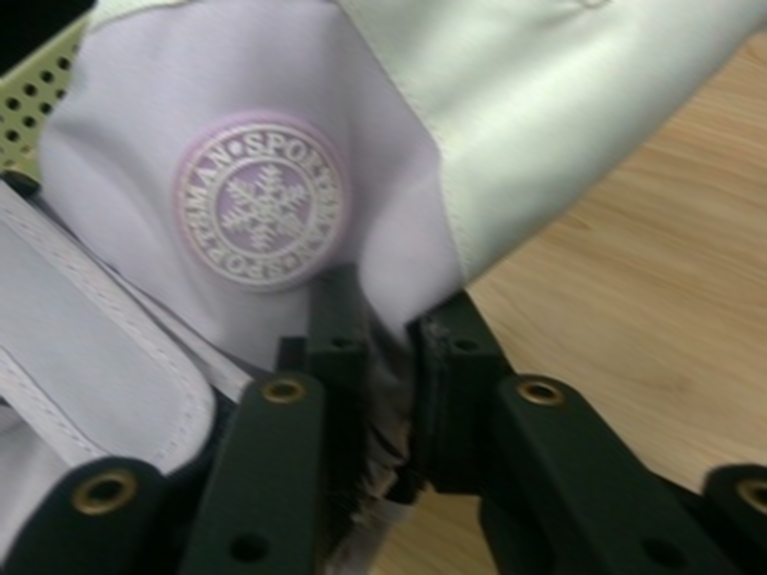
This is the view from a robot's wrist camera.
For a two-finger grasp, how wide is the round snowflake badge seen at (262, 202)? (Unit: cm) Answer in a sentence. Measured across, the round snowflake badge seen at (262, 202) comes to 2.7 centimetres.
